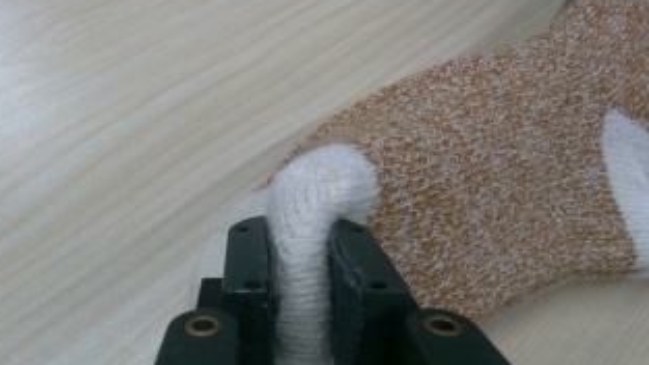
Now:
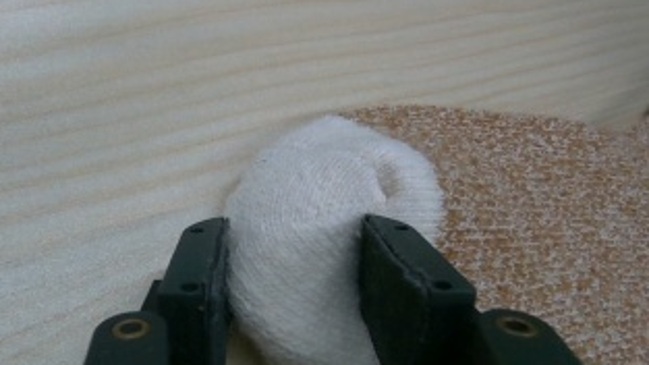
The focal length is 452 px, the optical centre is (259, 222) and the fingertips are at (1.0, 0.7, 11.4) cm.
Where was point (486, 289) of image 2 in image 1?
[409, 249]
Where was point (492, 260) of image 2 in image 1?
[420, 220]
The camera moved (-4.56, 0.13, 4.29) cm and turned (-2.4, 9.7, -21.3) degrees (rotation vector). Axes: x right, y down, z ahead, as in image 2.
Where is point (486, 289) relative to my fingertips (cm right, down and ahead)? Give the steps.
Match in image 1: (409, 249)
Lens distortion: small
With the camera's turn undone = (409, 249) rotated by (2.4, -9.7, 21.3) degrees = (314, 266)
Disparity in x = 314 - 486 = -172 px
Pixels from centre = 314 - 259 = 55 px
Depth = (focal length * move right - pixels from centre * move ahead) / disparity = (452 * (-4.56) - 55 * 4.29) / (-172) = (-2061.12 - 235.95) / (-172) = -2297.07 / (-172) = 13.4 cm
Right of the camera = (x - centre x) * depth / focal length = (486 - 259) * 13.4 / 452 = 6.7 cm
Down from the camera = (y - centre y) * depth / focal length = (289 - 222) * 13.4 / 452 = 2.0 cm
Offset = (right, down, depth) - fingertips = (6.7, 2.0, 13.4) - (1.0, 0.7, 11.4) = (5.7, 1.3, 2.0) cm
Between the fingers? no
